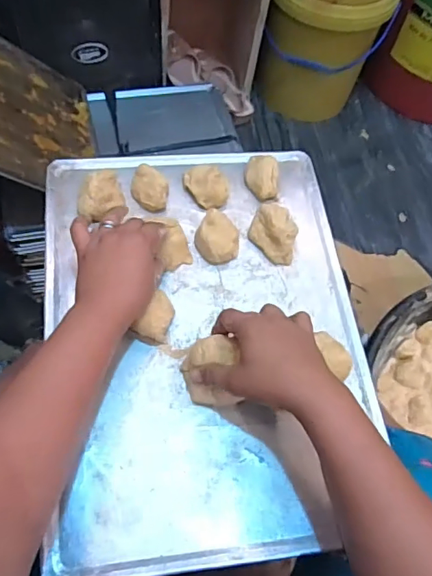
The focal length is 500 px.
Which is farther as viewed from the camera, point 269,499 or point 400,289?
point 400,289

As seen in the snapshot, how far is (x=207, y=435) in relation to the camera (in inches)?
18.89

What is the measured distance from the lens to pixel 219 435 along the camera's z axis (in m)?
0.481

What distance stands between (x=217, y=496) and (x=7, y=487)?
19.7 cm

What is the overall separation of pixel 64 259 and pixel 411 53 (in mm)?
1066

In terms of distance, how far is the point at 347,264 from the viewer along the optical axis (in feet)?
3.632

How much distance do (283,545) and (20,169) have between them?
651 mm

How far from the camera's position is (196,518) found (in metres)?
0.445

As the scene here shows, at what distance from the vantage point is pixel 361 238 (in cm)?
115.9

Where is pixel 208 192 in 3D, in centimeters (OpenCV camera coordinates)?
(-0.9, -11.2, 58.4)

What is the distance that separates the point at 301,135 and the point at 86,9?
1.949 feet

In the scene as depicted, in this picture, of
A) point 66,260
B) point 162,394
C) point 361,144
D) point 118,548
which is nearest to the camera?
point 118,548

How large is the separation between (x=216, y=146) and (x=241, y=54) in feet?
1.111

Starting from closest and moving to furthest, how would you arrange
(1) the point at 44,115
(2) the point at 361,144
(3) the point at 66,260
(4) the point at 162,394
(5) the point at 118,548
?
(5) the point at 118,548
(4) the point at 162,394
(3) the point at 66,260
(1) the point at 44,115
(2) the point at 361,144

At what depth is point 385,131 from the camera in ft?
4.289

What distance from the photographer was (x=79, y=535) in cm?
42.8

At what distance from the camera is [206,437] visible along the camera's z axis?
47.9cm

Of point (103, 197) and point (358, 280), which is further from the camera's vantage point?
point (358, 280)

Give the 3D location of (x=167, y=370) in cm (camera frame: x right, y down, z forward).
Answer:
(-4.9, 8.4, 50.6)

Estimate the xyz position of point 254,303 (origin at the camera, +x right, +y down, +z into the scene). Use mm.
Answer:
(42, 17, 547)

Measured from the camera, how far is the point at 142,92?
3.503ft

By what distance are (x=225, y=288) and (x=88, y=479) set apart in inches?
9.39

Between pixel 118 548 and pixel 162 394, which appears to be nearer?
pixel 118 548
